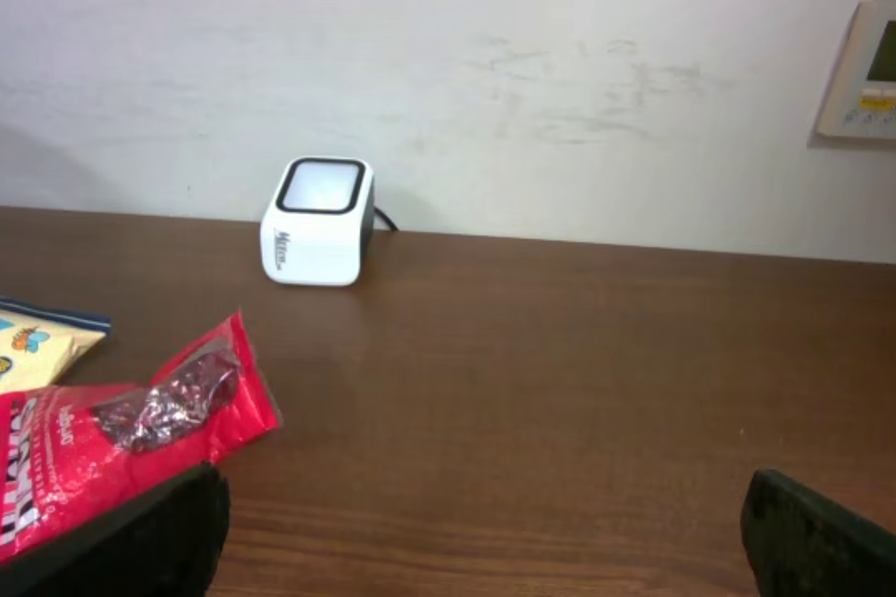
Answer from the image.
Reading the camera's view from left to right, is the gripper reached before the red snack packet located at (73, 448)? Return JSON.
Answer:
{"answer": "no"}
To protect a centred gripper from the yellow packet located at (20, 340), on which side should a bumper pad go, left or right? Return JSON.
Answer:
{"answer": "left"}
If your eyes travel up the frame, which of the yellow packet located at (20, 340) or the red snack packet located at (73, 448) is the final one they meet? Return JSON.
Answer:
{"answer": "the yellow packet"}
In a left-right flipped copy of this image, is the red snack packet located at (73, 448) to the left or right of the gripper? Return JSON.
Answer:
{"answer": "right"}
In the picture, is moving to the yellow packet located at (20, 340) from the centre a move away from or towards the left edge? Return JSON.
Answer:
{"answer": "towards"}
